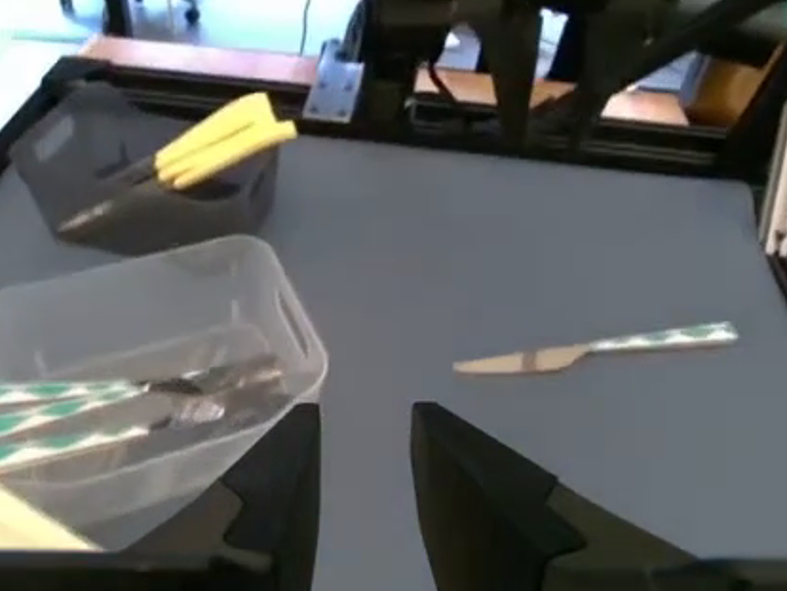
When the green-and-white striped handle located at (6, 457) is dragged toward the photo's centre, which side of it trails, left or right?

Left

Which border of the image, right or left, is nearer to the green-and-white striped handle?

Left

